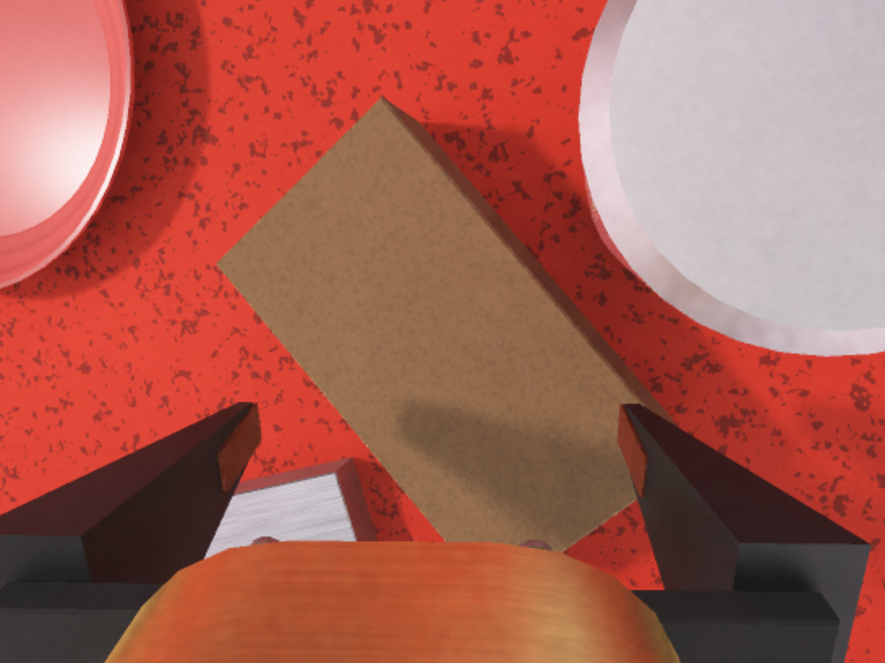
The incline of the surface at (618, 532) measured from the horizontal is 0 degrees.
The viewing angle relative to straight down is 15 degrees.
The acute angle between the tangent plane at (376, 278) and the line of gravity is 90 degrees.
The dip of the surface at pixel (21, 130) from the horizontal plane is 0 degrees.
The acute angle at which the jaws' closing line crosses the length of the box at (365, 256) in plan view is 49 degrees.
